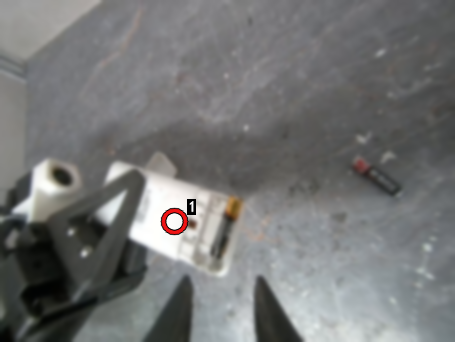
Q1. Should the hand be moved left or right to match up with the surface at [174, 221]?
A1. left

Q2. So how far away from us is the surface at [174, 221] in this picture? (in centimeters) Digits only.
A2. 14.6

